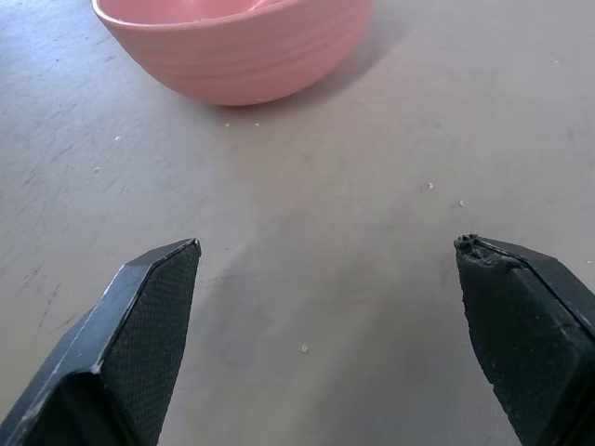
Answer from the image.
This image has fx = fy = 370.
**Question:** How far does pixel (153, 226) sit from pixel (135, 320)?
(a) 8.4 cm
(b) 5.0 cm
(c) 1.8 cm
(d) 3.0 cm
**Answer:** (a)

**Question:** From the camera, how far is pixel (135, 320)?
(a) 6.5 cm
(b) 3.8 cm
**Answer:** (a)

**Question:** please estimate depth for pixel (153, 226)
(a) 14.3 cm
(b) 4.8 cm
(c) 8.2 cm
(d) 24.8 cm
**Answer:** (a)

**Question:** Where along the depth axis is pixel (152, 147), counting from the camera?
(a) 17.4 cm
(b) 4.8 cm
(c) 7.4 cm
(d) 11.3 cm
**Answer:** (a)

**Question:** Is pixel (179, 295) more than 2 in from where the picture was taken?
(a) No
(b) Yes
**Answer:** (b)

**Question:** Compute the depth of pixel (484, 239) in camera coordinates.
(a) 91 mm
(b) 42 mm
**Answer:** (a)

